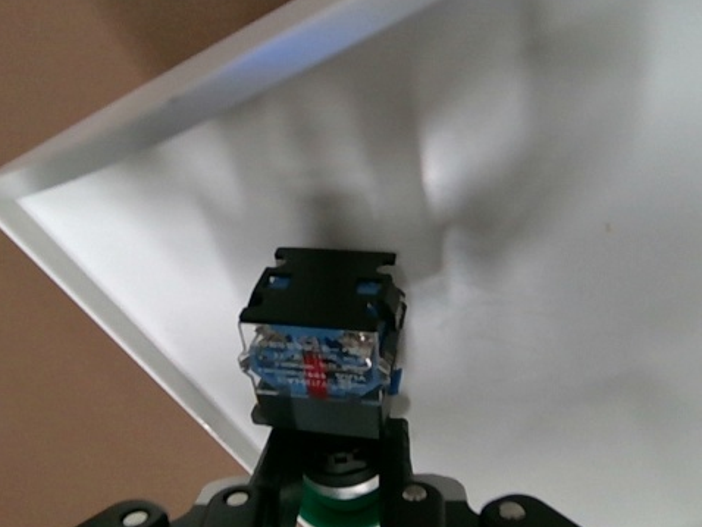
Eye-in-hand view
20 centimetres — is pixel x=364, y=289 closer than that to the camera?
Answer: Yes
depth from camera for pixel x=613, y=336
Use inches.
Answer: 6.4 inches
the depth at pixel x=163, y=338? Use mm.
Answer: 173 millimetres
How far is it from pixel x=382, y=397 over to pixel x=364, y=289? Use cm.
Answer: 2.5 centimetres
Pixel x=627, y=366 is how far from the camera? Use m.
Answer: 0.169 metres
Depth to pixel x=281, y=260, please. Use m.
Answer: 0.149 metres
